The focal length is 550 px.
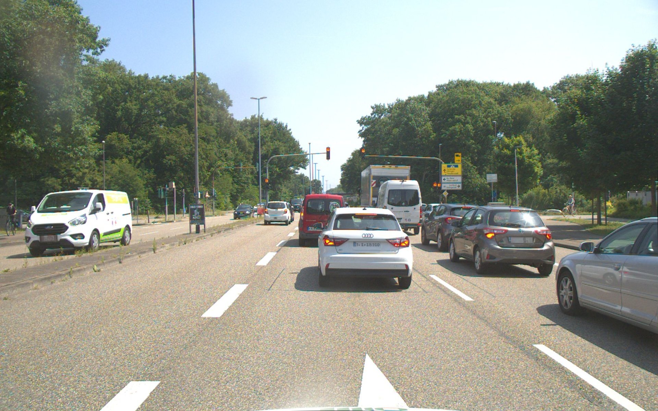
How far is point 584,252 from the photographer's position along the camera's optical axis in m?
7.82

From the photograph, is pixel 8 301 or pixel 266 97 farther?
pixel 266 97

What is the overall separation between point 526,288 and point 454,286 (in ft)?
4.27

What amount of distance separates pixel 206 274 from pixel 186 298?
297cm

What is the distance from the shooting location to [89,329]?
21.4 ft

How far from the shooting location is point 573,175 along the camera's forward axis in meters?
32.3

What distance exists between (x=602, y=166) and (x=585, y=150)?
1032 mm

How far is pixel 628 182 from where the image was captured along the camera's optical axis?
26.1 metres

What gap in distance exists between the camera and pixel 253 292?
9358 mm

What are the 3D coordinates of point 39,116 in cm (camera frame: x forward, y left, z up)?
(2854, 1521, 421)

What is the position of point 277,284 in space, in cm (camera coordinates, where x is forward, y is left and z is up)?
(1035, 106, -146)

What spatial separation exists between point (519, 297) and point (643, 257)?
10.2ft

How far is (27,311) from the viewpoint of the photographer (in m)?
7.47

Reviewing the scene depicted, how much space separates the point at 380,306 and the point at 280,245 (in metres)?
11.5

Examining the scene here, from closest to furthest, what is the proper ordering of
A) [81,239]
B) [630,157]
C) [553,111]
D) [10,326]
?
[10,326] < [81,239] < [630,157] < [553,111]

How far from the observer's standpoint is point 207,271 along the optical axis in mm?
12126

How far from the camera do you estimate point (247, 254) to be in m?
16.1

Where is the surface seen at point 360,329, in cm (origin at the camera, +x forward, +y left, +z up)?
(675, -31, -148)

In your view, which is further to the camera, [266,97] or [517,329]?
[266,97]

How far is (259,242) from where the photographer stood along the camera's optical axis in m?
21.1

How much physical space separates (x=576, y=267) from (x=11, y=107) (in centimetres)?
2614

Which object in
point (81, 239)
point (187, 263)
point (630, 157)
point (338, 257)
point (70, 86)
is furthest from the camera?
point (70, 86)

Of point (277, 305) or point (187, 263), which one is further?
point (187, 263)
